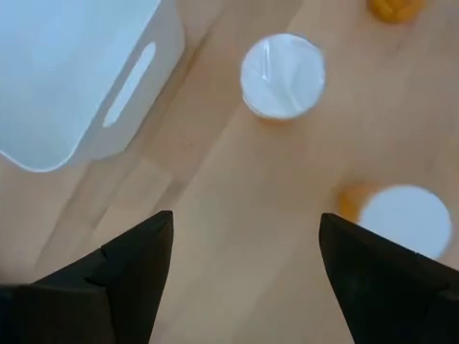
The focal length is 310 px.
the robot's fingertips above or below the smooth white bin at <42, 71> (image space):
below
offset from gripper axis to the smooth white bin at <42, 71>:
15.0 centimetres left, 5.0 centimetres up
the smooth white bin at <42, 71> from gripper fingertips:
22.3 centimetres
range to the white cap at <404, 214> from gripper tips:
10.0 centimetres
